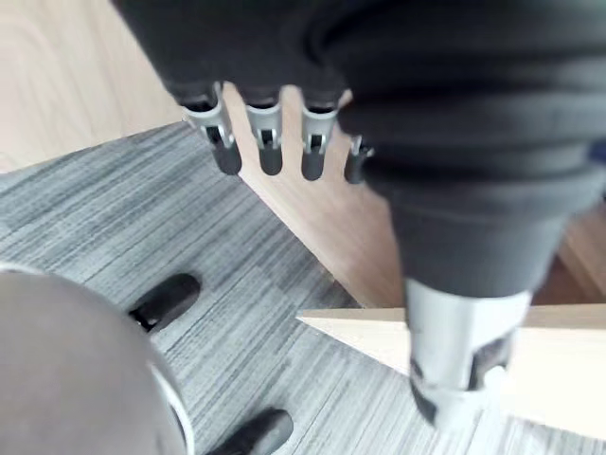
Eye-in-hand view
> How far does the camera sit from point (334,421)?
About 0.612 m
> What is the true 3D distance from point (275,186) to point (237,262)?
About 0.177 m
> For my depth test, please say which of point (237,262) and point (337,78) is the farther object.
Point (237,262)
